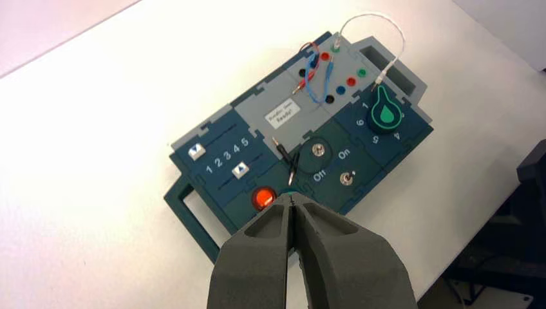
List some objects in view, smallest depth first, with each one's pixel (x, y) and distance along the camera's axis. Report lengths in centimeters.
1. dark green control panel: [272, 140], 38.5 cm
2. black cable: [472, 288], 62.5 cm

